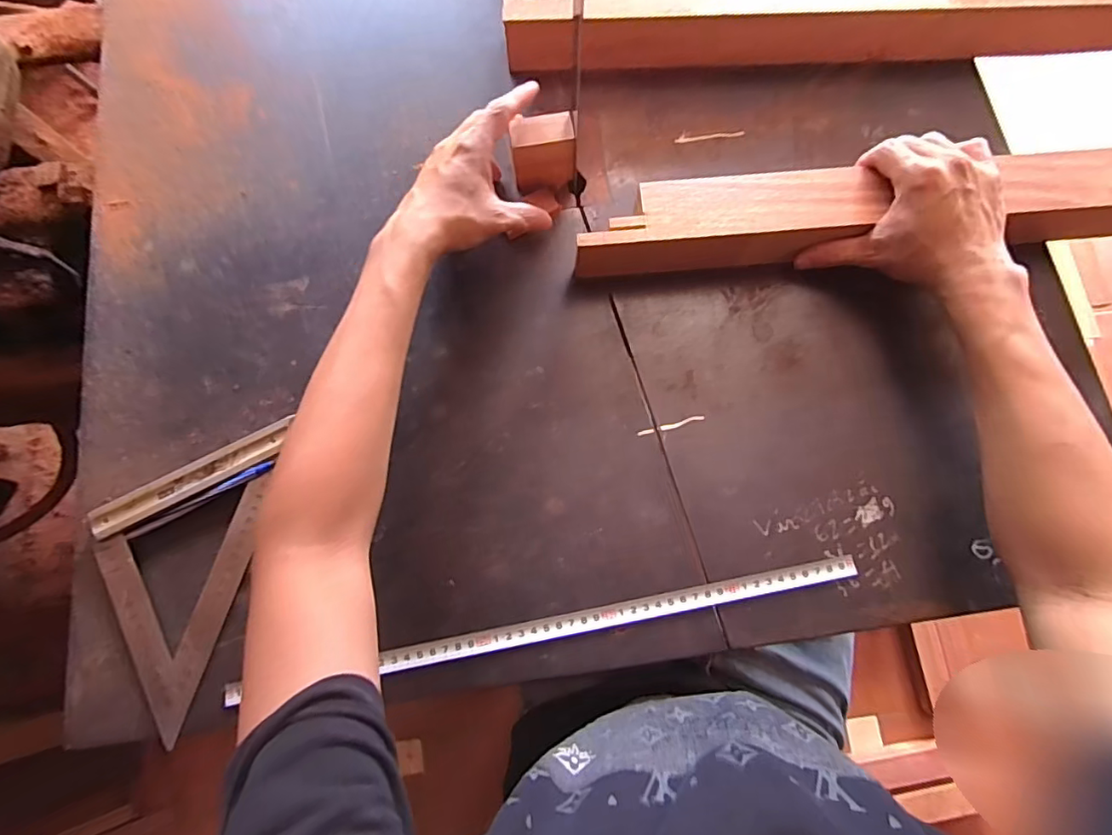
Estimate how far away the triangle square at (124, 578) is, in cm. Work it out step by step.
Opposite edges: (290, 417), (160, 740)
Actual size ≈ 27.7 cm
Apparent size = sqrt((290 - 160)^2 + (740 - 417)^2) = 348 px
Focal length ≈ 540 px
Distance from the camera = focal length * actual size / apparent size = 540 * 27.7 / 348 = 43.0 cm
